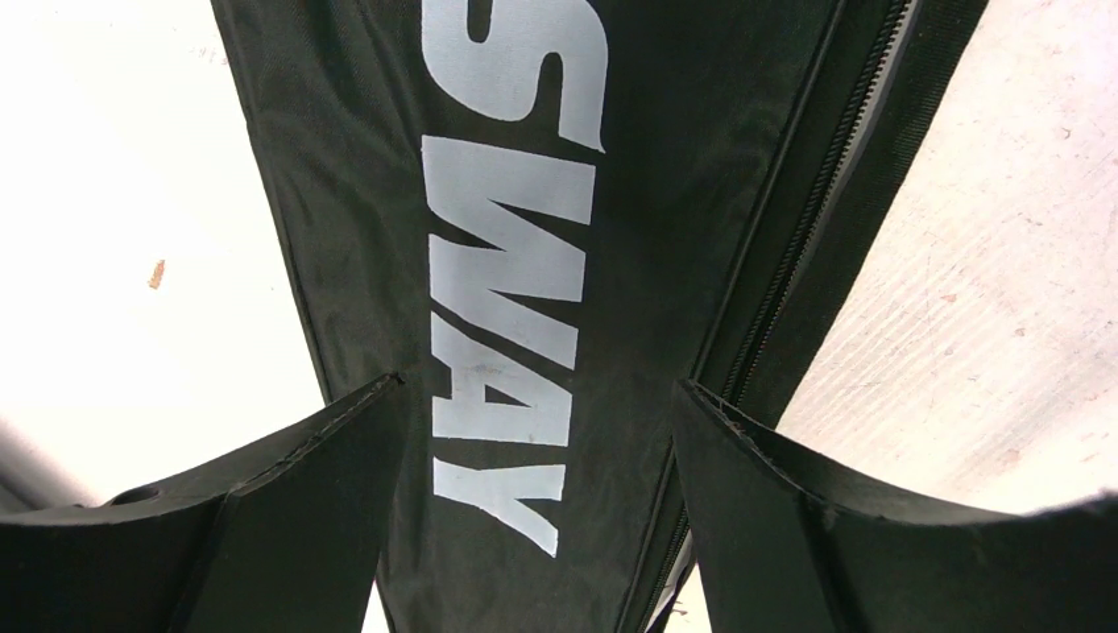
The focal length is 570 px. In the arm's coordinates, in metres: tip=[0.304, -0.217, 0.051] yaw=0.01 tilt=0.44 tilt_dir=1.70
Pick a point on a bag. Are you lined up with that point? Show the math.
Bag: at (584, 178)
Spot straight below the gripper: (548, 326)
Gap right in the picture ≈ 0.010 m
Gap up in the picture ≈ 0.047 m
Picture right, in the arm's axes = (cos(yaw), sin(yaw)) = (cos(0.01), sin(0.01)) = (1.000, 0.010)
Picture up, in the arm's axes = (-sin(yaw), cos(yaw)) = (-0.010, 1.000)
Move = gap right × picture right + gap up × picture up = 0.010 × (1.000, 0.010) + 0.047 × (-0.010, 1.000) = (0.010, 0.047) m
New position = tip + move = (0.304, -0.217) + (0.010, 0.047) = (0.314, -0.170) m
Length of the move = √(0.010² + 0.047²) = 0.048 m
Lined up (within 0.02 m)? 0.048 ≥ 0.02, so no
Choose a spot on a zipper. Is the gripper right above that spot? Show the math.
Zipper: at (860, 111)
Spot straight below the gripper: (548, 326)
Gap right in the picture ≈ 0.083 m
Gap up in the picture ≈ 0.066 m
Picture right, in the arm's axes = (cos(yaw), sin(yaw)) = (cos(0.01), sin(0.01)) = (1.000, 0.010)
Picture up, in the arm's axes = (-sin(yaw), cos(yaw)) = (-0.010, 1.000)
Move = gap right × picture right + gap up × picture up = 0.083 × (1.000, 0.010) + 0.066 × (-0.010, 1.000) = (0.082, 0.067) m
New position = tip + move = (0.304, -0.217) + (0.082, 0.067) = (0.386, -0.150) m
Length of the move = √(0.082² + 0.067²) = 0.106 m
Lined up (within 0.02 m)? 0.106 ≥ 0.02, so no
